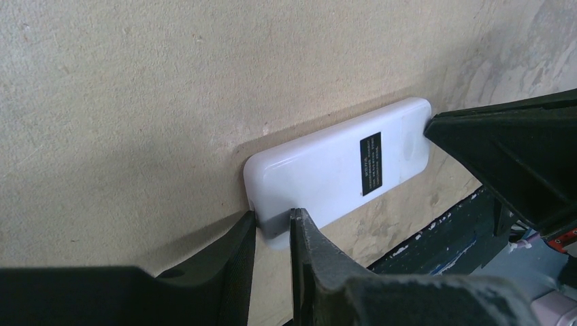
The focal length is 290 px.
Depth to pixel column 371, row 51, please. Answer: 0.169 metres
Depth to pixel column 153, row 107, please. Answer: 0.116 metres
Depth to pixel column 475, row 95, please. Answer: 0.246 metres
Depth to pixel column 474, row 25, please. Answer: 0.215 metres
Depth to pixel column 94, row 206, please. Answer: 0.114 metres
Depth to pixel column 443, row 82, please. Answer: 0.216 metres
